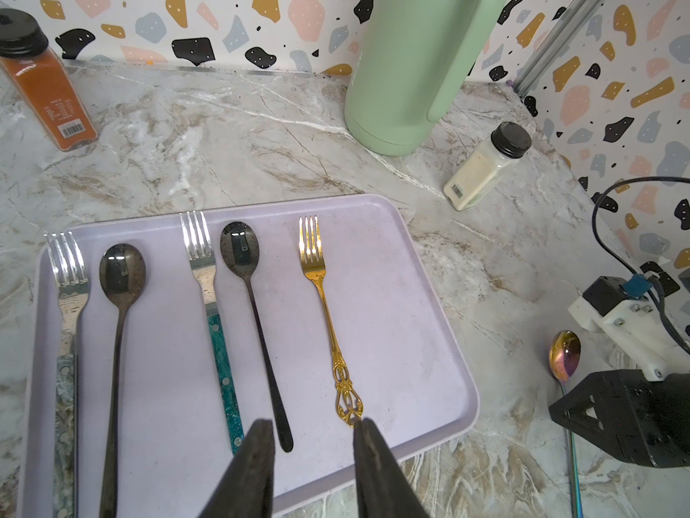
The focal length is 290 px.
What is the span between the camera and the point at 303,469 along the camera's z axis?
23.5cm

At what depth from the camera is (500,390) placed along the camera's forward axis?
1.074ft

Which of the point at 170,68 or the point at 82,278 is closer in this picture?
the point at 82,278

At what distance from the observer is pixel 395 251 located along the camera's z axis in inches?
14.15

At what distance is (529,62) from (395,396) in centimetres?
72.4

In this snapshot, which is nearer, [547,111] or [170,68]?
[170,68]

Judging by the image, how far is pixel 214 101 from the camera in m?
0.382

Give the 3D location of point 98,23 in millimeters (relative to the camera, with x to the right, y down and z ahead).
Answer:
(-306, -274, 336)

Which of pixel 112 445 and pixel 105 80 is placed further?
pixel 105 80

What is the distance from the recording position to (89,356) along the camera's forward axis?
220mm

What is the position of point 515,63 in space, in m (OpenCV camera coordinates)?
(0.355, -0.386, 0.655)

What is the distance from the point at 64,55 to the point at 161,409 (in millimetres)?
441

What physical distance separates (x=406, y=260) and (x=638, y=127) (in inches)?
19.96

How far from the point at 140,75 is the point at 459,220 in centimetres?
46.2

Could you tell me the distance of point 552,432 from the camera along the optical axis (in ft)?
1.066

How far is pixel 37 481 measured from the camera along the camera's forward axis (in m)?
0.180

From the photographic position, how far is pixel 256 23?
1.319ft

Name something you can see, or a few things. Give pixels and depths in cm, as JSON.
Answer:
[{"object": "marble table", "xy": [222, 148], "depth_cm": 35.6}]
